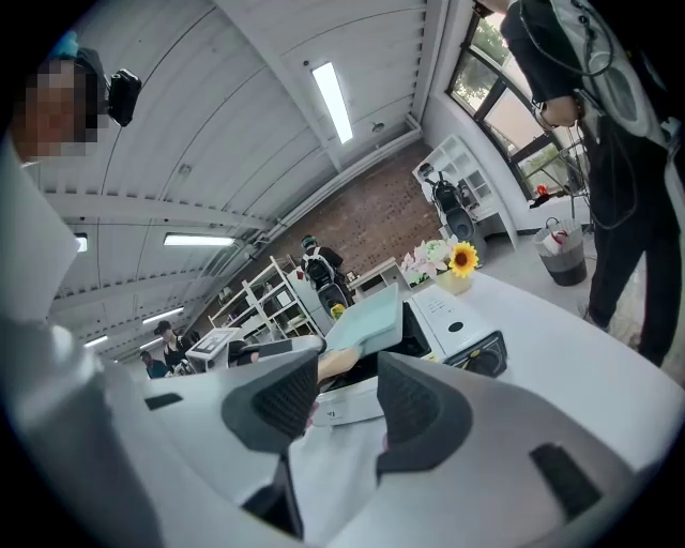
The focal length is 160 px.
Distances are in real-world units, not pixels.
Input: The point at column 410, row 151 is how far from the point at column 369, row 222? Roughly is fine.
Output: 1.83 m
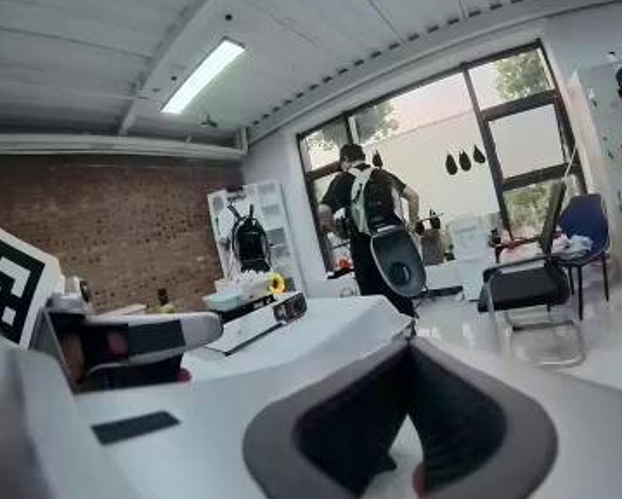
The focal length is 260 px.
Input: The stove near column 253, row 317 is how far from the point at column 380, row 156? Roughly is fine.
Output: 2.99 m
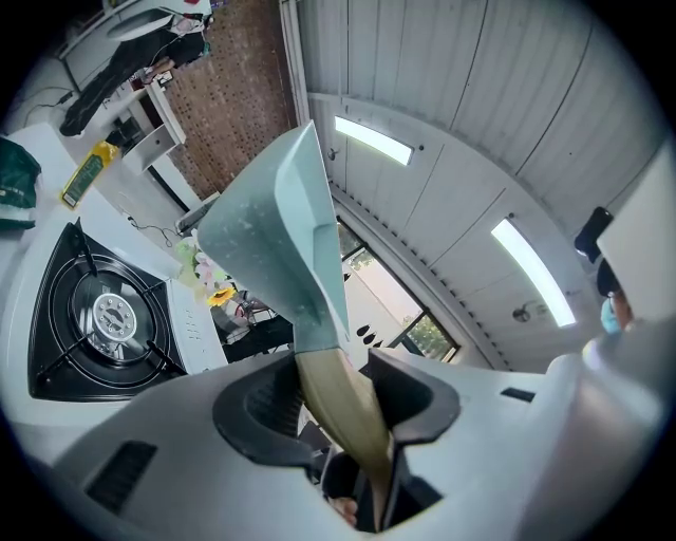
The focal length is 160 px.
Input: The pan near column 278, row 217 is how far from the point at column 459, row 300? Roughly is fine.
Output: 3.09 m
